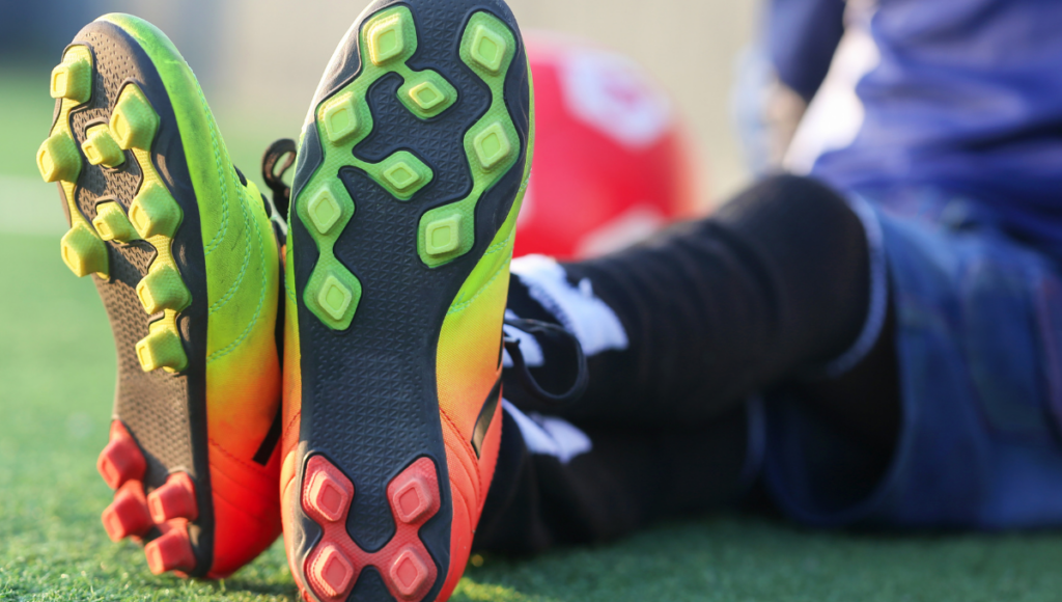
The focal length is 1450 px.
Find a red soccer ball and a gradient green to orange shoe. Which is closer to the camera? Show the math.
Red soccer ball: pixel (601, 154), depth ≈ 123.9 cm
Gradient green to orange shoe: pixel (173, 299), depth ≈ 54.6 cm
Comparison: 54.6 < 123.9
Closer: gradient green to orange shoe
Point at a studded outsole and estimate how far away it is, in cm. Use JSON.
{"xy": [134, 285], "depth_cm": 56.3}
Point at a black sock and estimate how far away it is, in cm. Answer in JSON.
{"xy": [720, 306], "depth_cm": 67.7}
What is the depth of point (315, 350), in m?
0.557
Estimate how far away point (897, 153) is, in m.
0.884
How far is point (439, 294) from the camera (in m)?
0.556
